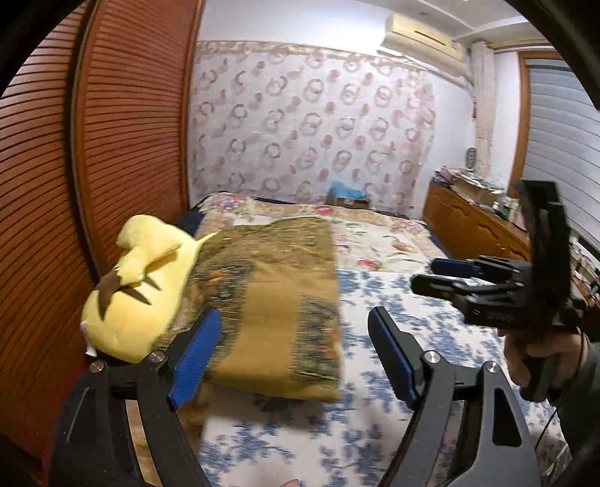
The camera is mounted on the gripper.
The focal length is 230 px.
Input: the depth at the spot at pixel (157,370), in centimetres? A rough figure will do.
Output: 6 cm
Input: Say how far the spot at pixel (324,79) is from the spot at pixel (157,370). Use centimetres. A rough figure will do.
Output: 206 cm
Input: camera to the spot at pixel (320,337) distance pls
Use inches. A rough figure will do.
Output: 8 in
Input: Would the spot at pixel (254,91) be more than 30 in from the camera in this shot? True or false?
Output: true
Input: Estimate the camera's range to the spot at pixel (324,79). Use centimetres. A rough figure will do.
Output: 150 cm
